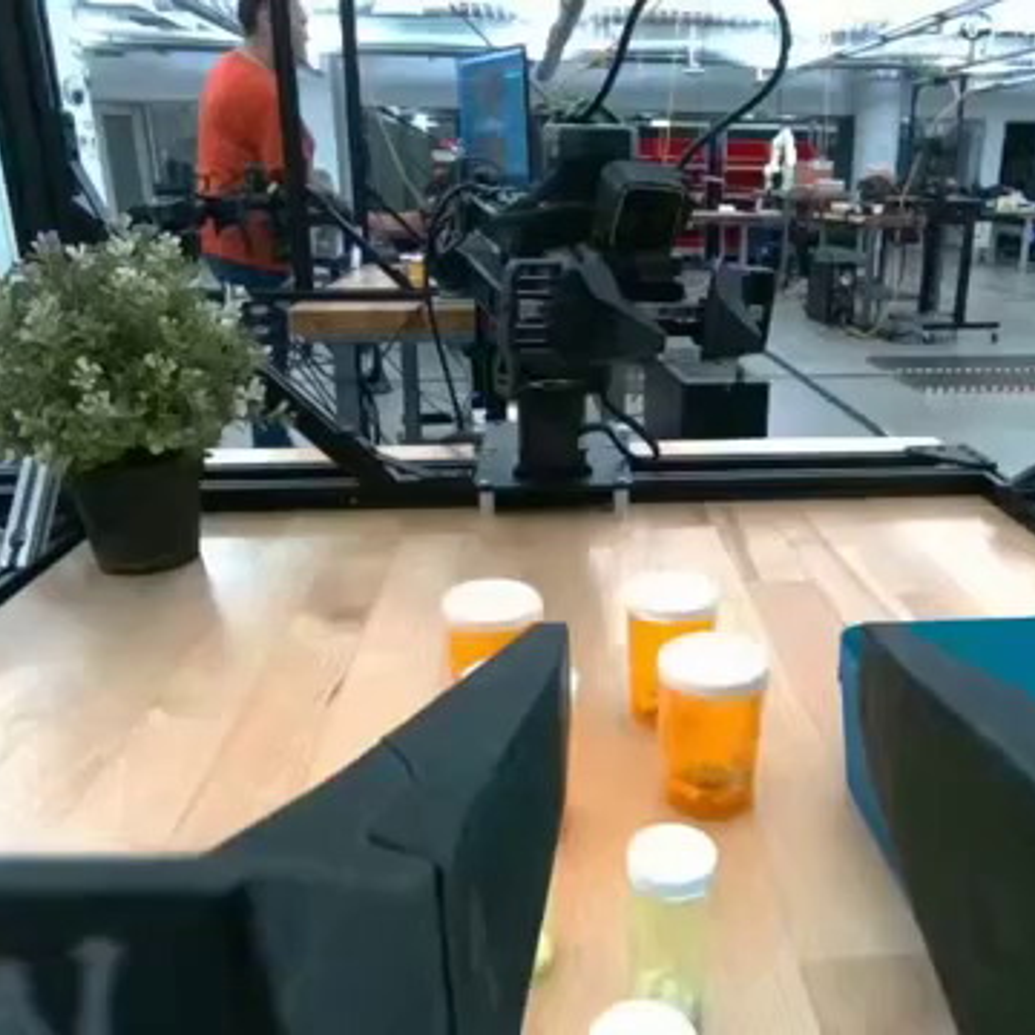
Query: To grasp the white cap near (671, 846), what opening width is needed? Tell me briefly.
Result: The breadth of the white cap near (671, 846) is about 25 mm.
